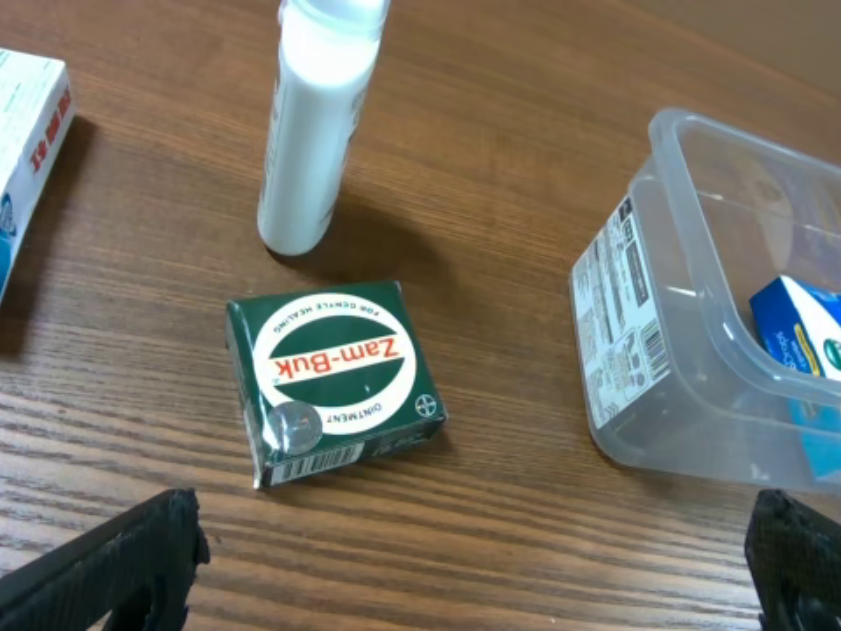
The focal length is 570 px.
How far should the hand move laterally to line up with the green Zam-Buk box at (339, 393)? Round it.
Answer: Left 0.05 m
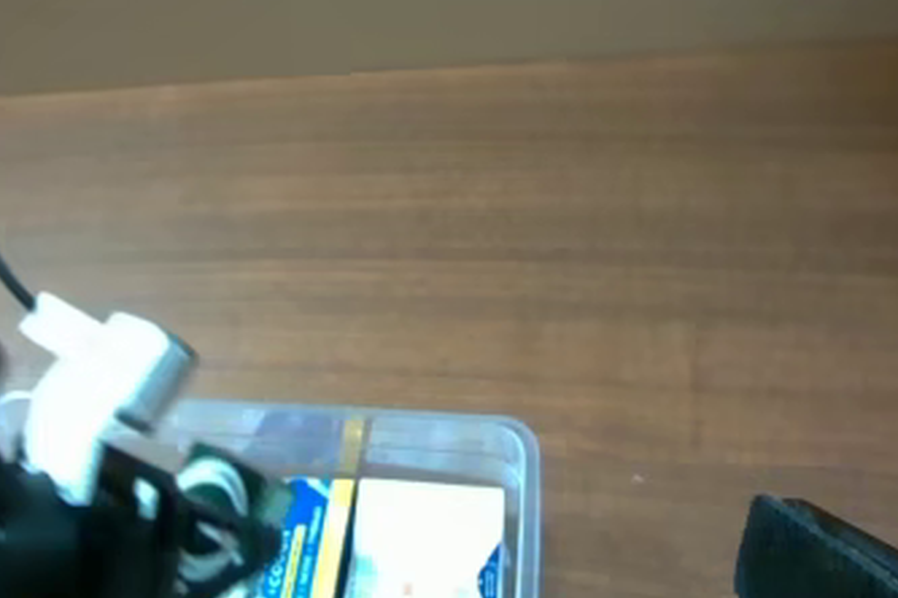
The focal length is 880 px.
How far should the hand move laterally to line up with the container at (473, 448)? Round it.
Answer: Right 0.07 m
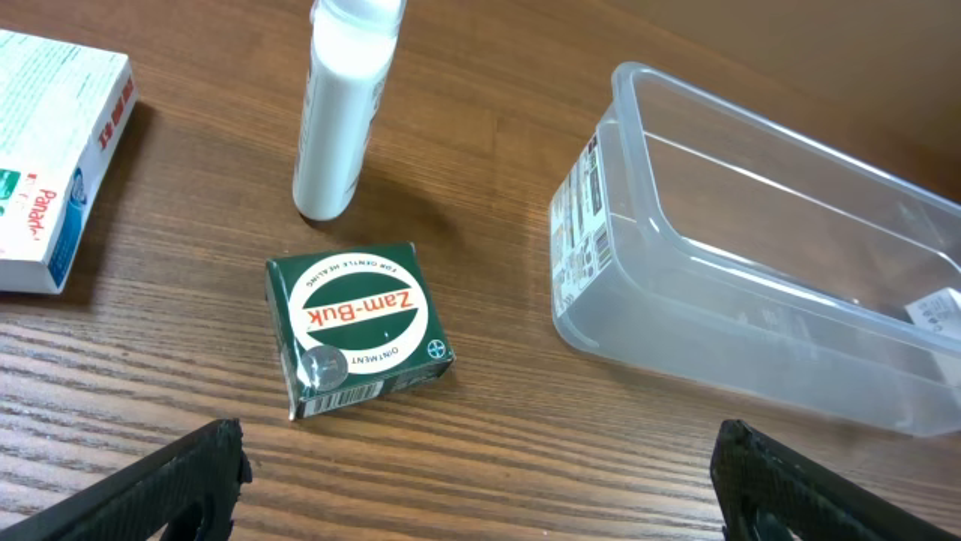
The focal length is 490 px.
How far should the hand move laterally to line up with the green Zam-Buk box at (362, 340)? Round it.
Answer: Left 0.05 m
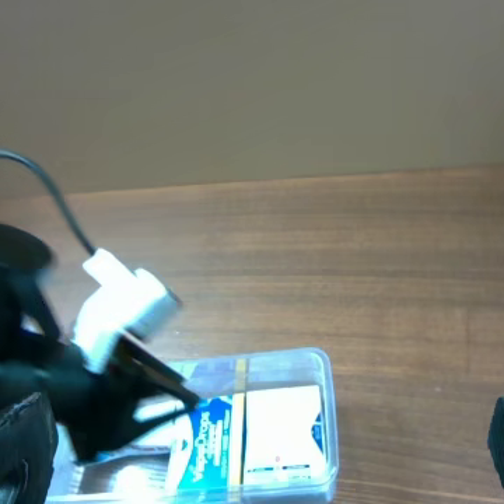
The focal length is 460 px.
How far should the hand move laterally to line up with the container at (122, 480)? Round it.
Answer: Left 0.17 m
